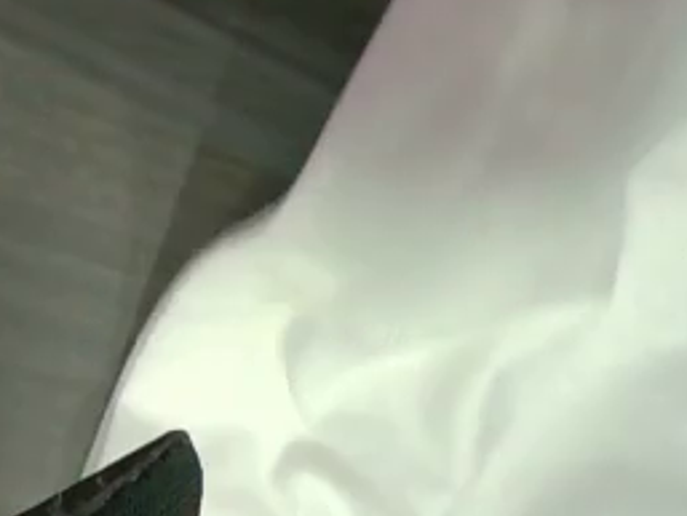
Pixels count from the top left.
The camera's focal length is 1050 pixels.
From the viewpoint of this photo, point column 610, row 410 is 12in away.
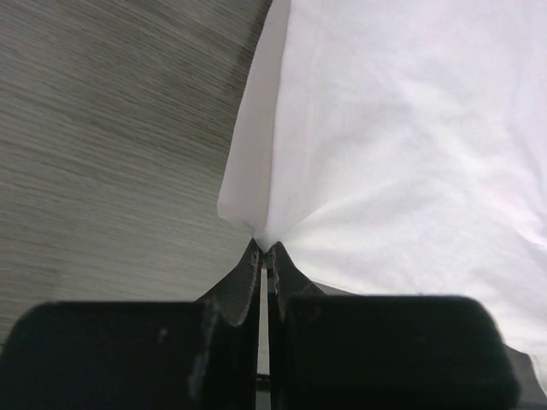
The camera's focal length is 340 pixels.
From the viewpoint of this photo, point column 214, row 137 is 8in away.
